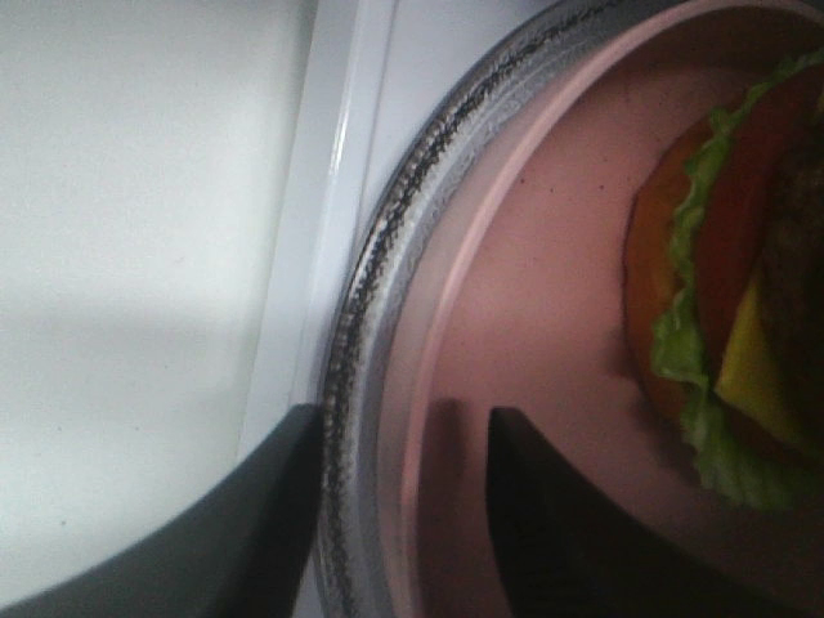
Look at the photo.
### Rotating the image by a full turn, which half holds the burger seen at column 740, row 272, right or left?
right

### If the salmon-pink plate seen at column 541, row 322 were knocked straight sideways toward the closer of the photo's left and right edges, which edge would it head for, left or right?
right

